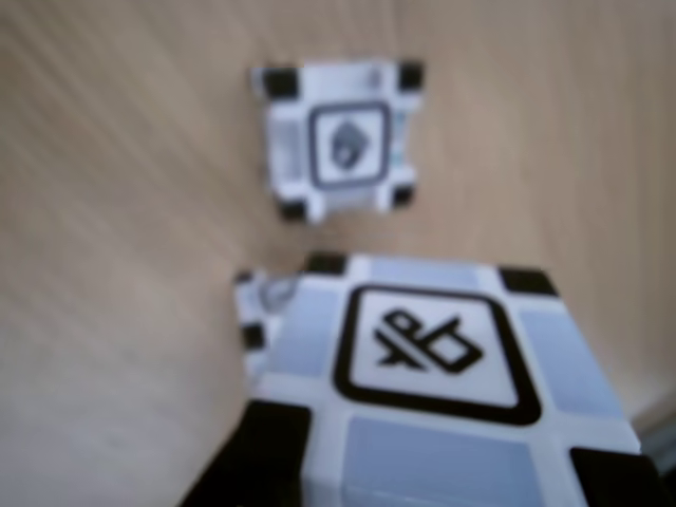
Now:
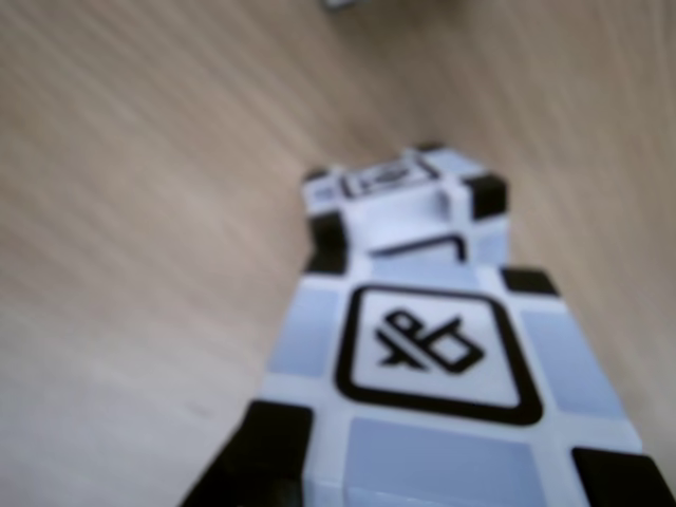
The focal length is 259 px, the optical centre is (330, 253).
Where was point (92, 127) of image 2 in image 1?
out of view
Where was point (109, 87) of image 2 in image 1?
out of view
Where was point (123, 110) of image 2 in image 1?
out of view
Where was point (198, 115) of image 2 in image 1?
out of view
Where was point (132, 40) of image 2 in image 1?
out of view
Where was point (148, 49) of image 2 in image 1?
out of view
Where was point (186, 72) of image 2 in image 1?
out of view
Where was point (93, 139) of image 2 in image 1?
out of view
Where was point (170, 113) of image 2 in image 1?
out of view
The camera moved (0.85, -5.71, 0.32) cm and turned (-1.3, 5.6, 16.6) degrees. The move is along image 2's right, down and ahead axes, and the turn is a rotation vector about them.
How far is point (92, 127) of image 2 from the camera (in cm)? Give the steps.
In image 1: out of view, so can't triangulate
Estimated depth: about 9.8 cm
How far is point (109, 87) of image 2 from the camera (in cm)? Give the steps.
In image 1: out of view, so can't triangulate
Estimated depth: about 9.4 cm
